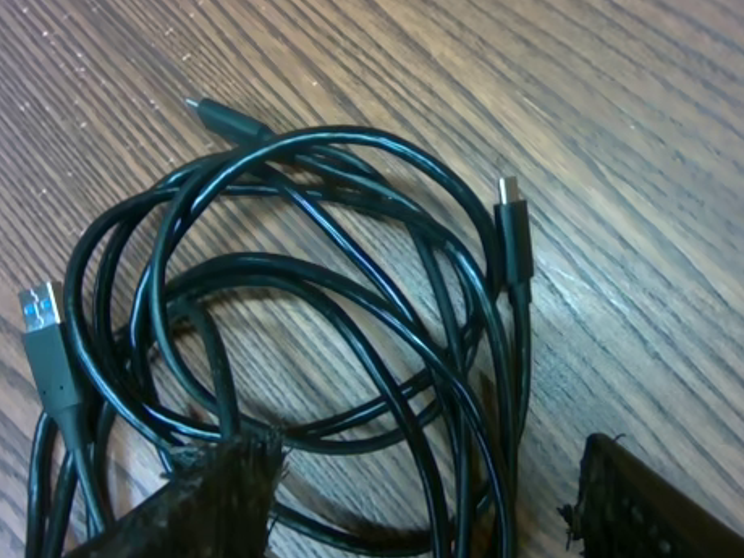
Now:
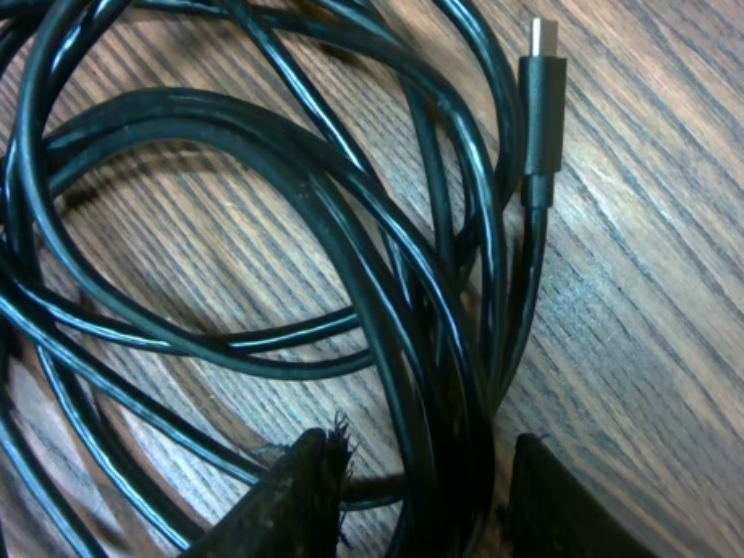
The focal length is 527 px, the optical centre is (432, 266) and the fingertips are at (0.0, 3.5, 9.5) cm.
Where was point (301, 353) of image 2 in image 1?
[357, 432]
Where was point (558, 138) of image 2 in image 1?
[529, 252]
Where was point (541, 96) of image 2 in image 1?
[513, 224]
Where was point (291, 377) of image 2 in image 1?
[352, 452]
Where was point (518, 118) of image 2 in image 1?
[498, 241]
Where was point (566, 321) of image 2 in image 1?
[545, 385]
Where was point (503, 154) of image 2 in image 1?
[489, 267]
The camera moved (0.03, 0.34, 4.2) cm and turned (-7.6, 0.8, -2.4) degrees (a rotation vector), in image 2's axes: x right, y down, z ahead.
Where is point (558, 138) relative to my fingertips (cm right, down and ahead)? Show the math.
Match in image 1: (529, 252)
Lens distortion: small
With the camera's turn undone = (529, 252) rotated by (7.6, -0.8, 2.4) degrees = (524, 186)
Disparity in y = 186 - 138 = 48 px
Pixels from centre = 186 - 266 = -80 px
Depth = (focal length · move down - pixels from centre · move ahead) / disparity = (527 · 0.34 - (-80) · 4.2) / 48 = (179.18 - (-336)) / 48 = 515.18 / 48 = 10.7 cm
Right of the camera = (x - centre x) · depth / focal length = (558 - 432) · 10.7 / 527 = 2.6 cm
Down from the camera = (y - centre y) · depth / focal length = (138 - 266) · 10.7 / 527 = -2.6 cm
Offset = (right, down, depth) - fingertips = (2.6, -2.6, 10.7) - (0.0, 3.5, 9.5) = (2.6, -6.1, 1.2) cm
Would closing now pinch that exact spot? no
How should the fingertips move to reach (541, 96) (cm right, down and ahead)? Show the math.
Match in image 1: (513, 224)
Lens distortion: small
With the camera's turn undone = (513, 224) rotated by (7.6, -0.8, 2.4) degrees = (510, 156)
Disparity in y = 156 - 96 = 60 px
Pixels from centre = 156 - 266 = -110 px
Depth = (focal length · move down - pixels from centre · move ahead) / disparity = (527 · 0.34 - (-110) · 4.2) / 60 = (179.18 - (-462)) / 60 = 641.18 / 60 = 10.7 cm
Right of the camera = (x - centre x) · depth / focal length = (541 - 432) · 10.7 / 527 = 2.2 cm
Down from the camera = (y - centre y) · depth / focal length = (96 - 266) · 10.7 / 527 = -3.5 cm
Offset = (right, down, depth) - fingertips = (2.2, -3.5, 10.7) - (0.0, 3.5, 9.5) = (2.2, -7.0, 1.2) cm
Would closing now pinch that exact spot? no
